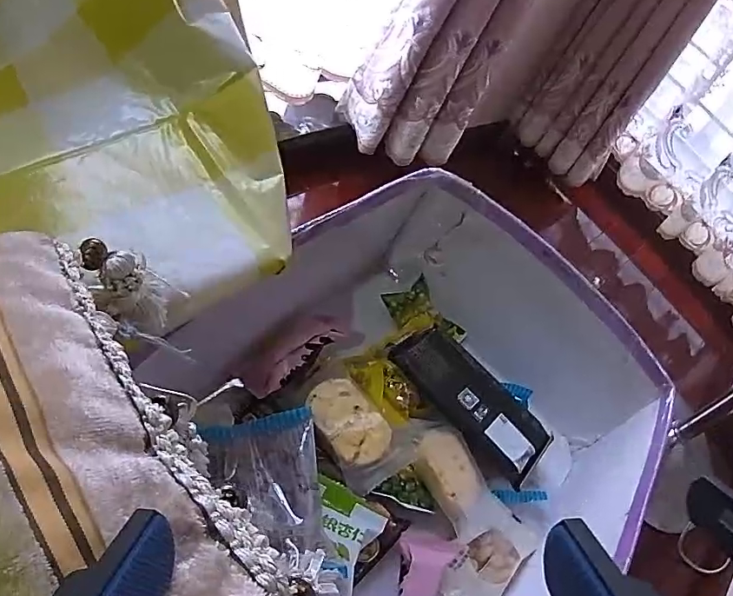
Input: which is deeper the point at x=337, y=541 or the point at x=600, y=34
Output: The point at x=600, y=34
Input: Guess how far the point at x=553, y=100 is from the lens.
Output: 141.6cm
Input: Is the camera more than 60cm away from the point at x=588, y=298? (yes/no)
Output: No
Input: Could you check which is nearer to the camera, the point at x=241, y=429 or the point at x=651, y=152?
Output: The point at x=241, y=429
